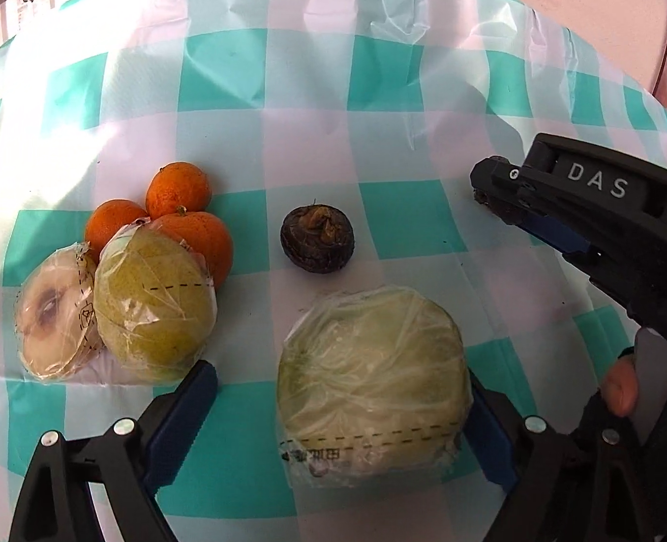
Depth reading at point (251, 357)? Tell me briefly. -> Point (251, 357) sits 0.120 meters from the camera.
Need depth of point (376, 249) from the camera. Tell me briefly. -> The distance between the lens and point (376, 249) is 0.160 meters.
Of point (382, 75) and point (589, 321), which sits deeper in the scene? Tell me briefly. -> Comparing point (382, 75) with point (589, 321), the object at greater depth is point (382, 75).
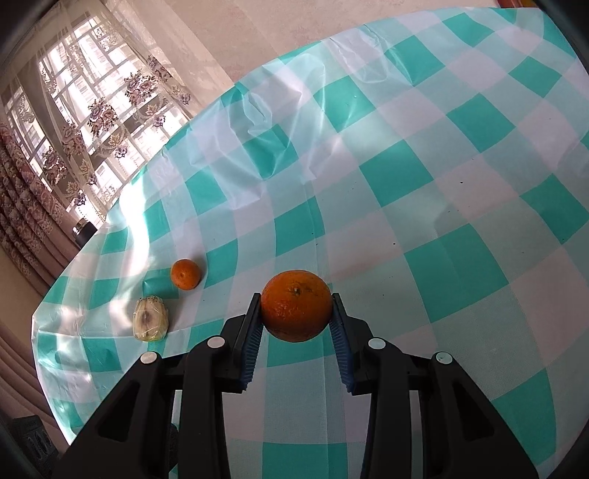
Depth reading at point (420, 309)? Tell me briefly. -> Point (420, 309) sits 0.113 meters from the camera.
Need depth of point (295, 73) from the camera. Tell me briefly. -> The distance between the lens and point (295, 73) is 0.212 meters.
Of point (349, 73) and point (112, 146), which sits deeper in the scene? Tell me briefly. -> Comparing point (349, 73) with point (112, 146), the object at greater depth is point (112, 146).
